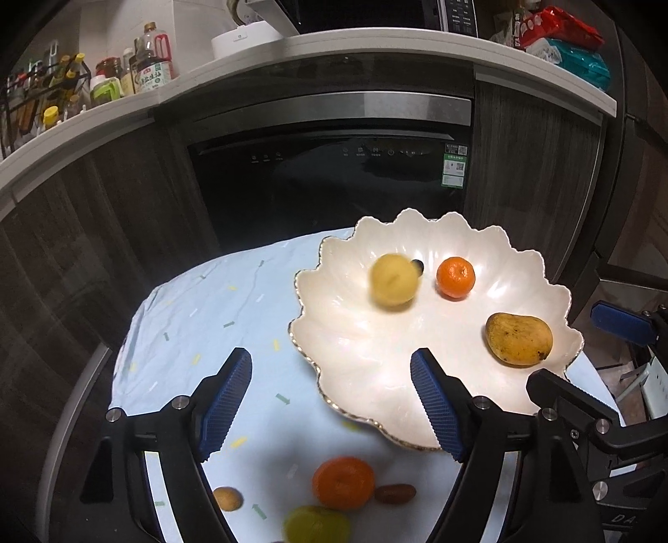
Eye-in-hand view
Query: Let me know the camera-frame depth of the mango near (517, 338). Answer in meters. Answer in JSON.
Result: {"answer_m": 0.189}
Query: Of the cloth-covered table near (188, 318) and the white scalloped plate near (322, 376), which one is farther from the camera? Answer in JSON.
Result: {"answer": "cloth-covered table"}
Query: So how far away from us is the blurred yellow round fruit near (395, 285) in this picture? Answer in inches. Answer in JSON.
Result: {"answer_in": 9.7}
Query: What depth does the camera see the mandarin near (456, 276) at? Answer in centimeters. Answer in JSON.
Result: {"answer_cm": 26.1}
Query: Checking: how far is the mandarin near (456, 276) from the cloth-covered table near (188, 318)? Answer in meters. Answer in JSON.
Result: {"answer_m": 0.333}
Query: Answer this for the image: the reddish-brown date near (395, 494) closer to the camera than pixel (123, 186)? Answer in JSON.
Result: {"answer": true}
